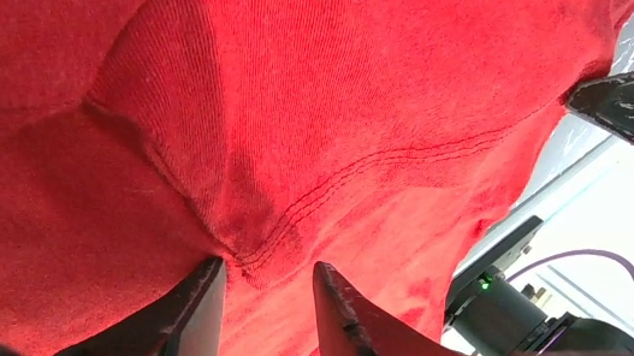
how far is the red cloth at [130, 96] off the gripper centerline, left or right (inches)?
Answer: 0.9 inches left
